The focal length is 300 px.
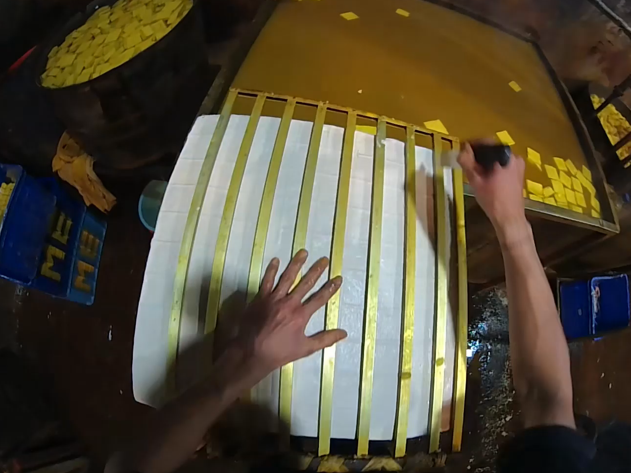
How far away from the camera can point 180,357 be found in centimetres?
37.6

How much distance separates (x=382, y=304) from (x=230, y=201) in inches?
10.84

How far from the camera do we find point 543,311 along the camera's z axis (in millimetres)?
262

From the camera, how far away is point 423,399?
1.277ft

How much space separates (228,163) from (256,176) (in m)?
0.055

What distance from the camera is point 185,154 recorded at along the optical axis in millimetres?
474

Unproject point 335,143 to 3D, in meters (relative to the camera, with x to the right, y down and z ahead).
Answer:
(0.032, -0.158, 0.502)

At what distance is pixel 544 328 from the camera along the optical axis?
257mm

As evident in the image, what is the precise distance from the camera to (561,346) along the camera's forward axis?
24.2 centimetres

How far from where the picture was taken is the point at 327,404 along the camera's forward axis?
374 millimetres

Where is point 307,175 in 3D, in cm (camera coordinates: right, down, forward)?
(-1.4, -9.7, 47.9)

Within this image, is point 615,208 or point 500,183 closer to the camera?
point 500,183

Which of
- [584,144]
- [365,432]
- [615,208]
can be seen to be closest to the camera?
[365,432]

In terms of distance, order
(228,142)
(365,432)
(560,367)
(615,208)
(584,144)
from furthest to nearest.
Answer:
(584,144)
(615,208)
(228,142)
(365,432)
(560,367)

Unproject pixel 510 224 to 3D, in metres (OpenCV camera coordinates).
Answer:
(0.222, -0.013, 0.294)

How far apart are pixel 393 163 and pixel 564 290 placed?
1537 millimetres

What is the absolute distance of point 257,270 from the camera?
1.390 ft

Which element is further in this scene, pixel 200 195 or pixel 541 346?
pixel 200 195

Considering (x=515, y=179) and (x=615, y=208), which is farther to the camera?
(x=615, y=208)

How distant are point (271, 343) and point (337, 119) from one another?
384 millimetres

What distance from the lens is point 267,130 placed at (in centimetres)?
49.7

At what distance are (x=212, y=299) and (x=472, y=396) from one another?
56.89 inches

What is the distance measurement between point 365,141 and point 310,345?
0.352 meters
